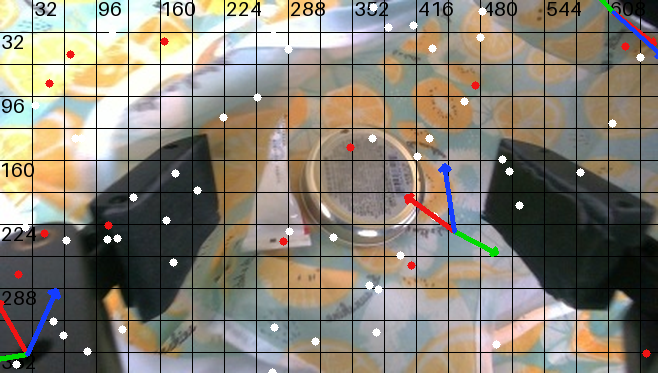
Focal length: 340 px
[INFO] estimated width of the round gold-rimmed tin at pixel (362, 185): 68 mm
